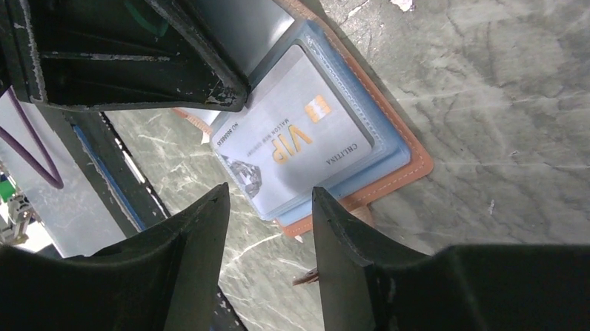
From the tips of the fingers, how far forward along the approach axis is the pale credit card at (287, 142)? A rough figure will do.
Approximately 0.02 meters.
